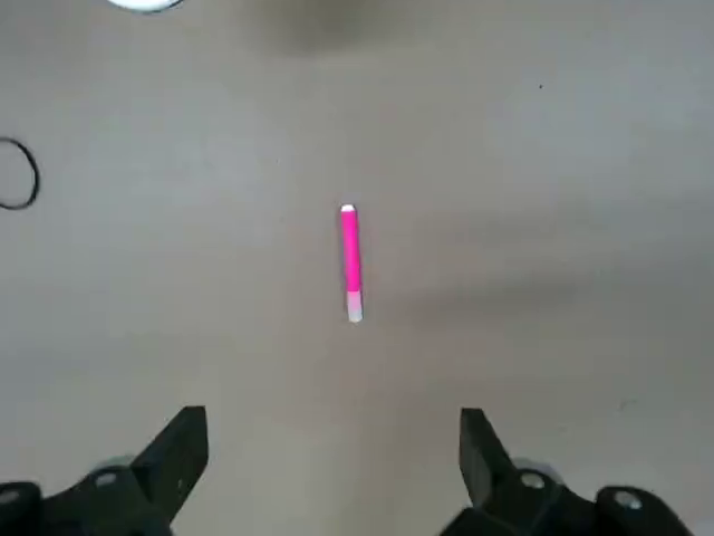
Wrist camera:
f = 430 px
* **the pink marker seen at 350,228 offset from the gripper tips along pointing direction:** 335 mm
